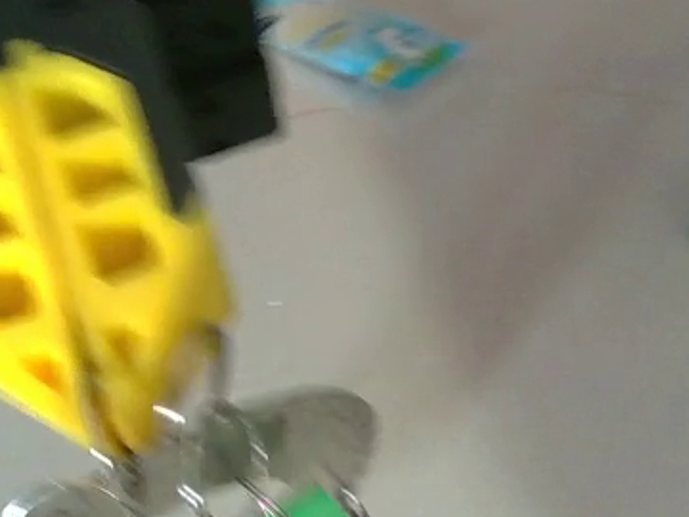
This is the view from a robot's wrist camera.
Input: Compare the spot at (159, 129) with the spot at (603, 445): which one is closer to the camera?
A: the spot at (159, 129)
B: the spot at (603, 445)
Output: A
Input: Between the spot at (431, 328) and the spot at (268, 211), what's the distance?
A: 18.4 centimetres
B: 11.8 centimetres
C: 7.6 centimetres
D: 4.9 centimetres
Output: B
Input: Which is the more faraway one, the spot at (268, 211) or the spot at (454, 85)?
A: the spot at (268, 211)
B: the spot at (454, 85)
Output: B
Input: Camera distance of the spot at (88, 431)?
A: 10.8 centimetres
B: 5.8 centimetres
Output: A
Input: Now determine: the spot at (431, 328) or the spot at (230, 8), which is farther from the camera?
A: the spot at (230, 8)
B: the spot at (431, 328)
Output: B
